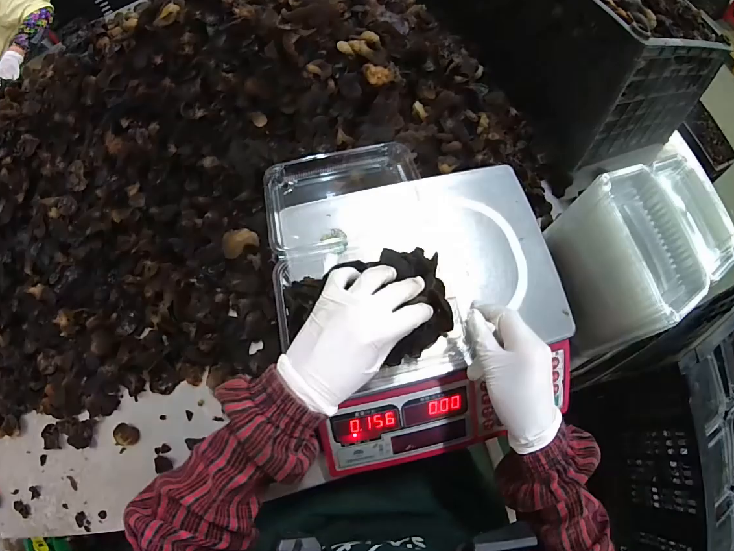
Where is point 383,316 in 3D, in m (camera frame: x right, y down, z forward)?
(0.013, 0.032, 0.314)

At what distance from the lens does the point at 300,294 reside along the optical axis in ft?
1.19

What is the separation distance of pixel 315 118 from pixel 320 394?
1.193 ft

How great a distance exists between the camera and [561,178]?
585 millimetres

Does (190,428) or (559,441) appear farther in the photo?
(190,428)

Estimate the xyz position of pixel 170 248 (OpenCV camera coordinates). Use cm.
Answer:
(-26.9, -3.9, 50.1)

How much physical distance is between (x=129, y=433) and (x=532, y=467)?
0.48 metres

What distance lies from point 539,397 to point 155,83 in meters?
0.58

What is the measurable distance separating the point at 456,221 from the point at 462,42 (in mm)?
423

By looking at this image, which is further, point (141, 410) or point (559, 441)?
point (141, 410)

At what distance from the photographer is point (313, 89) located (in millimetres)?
477

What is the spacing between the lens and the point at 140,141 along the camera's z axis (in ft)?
1.52

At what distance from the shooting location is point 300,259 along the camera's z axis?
16.54 inches

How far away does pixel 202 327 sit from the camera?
471 mm

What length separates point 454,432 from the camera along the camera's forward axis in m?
0.42

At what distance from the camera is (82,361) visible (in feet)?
1.51

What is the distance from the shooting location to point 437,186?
44.8 centimetres

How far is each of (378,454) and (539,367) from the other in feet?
0.69

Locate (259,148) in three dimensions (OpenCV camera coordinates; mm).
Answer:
(-142, -173, 507)

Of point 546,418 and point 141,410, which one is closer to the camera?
point 546,418

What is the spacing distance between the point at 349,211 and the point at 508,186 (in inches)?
7.88
